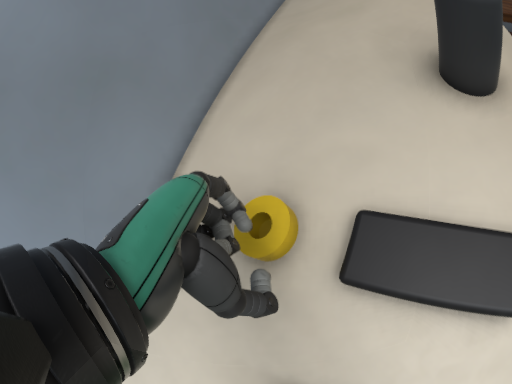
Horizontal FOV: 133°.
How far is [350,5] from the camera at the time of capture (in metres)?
0.380

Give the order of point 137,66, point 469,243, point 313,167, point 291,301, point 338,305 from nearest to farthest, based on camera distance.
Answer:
1. point 469,243
2. point 338,305
3. point 291,301
4. point 313,167
5. point 137,66

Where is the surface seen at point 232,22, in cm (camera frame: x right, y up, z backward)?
(-6.4, 46.4, -47.8)

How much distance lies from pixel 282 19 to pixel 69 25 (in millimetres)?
575

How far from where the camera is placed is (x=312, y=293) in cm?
19.0

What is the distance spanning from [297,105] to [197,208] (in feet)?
0.864

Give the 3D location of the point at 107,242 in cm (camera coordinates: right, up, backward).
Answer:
(-6.2, -2.1, -7.6)

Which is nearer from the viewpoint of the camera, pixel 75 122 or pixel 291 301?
pixel 291 301

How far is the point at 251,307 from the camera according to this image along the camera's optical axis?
123mm

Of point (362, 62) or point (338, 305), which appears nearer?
point (338, 305)

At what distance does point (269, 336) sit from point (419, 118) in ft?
0.946

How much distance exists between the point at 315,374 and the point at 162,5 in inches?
25.53

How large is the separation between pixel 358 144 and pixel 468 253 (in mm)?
164

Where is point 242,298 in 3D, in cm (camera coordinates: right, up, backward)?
(-0.8, -6.2, -11.8)

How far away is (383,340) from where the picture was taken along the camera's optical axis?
0.134 metres

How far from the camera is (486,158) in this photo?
0.132 m

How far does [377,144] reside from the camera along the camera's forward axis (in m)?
0.215

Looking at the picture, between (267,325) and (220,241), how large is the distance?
0.384 feet

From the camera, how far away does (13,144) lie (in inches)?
7.22

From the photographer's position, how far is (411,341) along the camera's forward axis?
0.392 feet

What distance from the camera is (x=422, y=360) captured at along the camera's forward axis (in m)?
0.105

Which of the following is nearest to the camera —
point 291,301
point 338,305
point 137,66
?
point 338,305

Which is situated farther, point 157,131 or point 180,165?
point 180,165
